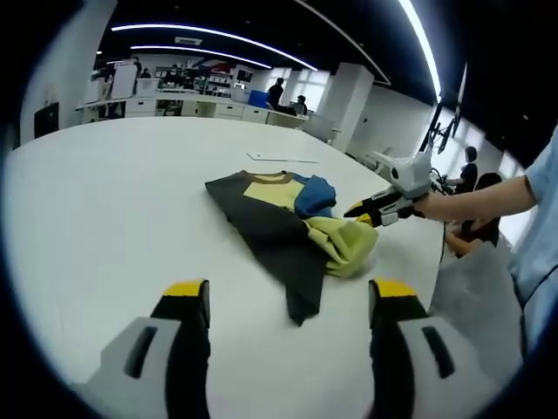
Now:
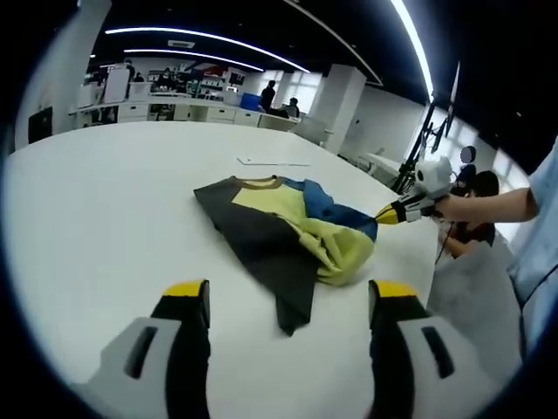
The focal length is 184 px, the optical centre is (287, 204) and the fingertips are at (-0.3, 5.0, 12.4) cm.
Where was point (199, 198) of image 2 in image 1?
[210, 191]
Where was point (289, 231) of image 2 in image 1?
[299, 225]
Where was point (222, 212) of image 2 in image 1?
[234, 205]
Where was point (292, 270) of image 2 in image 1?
[302, 262]
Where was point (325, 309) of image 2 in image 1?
[334, 300]
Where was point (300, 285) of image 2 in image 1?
[309, 277]
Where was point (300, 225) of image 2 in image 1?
[308, 220]
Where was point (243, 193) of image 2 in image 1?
[254, 187]
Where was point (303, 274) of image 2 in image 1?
[312, 267]
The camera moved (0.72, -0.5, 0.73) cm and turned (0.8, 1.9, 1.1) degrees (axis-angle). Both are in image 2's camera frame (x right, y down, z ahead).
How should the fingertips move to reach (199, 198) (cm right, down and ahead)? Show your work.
Same point in image 1: (210, 191)
Lens distortion: small
With the camera's turn undone = (210, 191) rotated by (-0.8, -1.9, -1.1) degrees = (203, 195)
Disparity in x = 203 - 199 = 4 px, too small to triangulate
Estimated depth ≈ 29.6 cm
Right of the camera ≈ -15.4 cm
Down from the camera ≈ -1.1 cm
From the fingertips = (right, down, depth) - fingertips = (-15.4, -1.1, 29.6) - (-0.3, 5.0, 12.4) = (-15.1, -6.1, 17.2) cm
Between the fingers? no
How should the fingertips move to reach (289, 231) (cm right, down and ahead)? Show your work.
Same point in image 1: (299, 225)
Lens distortion: small
With the camera's turn undone = (299, 225) rotated by (-0.8, -1.9, -1.1) degrees = (293, 227)
Disparity in x = 293 - 289 = 4 px, too small to triangulate
Estimated depth ≈ 25.4 cm
Right of the camera = (x - centre x) × depth / focal length = (289 - 287) × 25.4 / 184 = 0.3 cm
Down from the camera = (y - centre y) × depth / focal length = (231 - 204) × 25.4 / 184 = 3.7 cm
From the fingertips = (right, down, depth) - fingertips = (0.3, 3.7, 25.4) - (-0.3, 5.0, 12.4) = (0.6, -1.3, 13.0) cm
Between the fingers? no
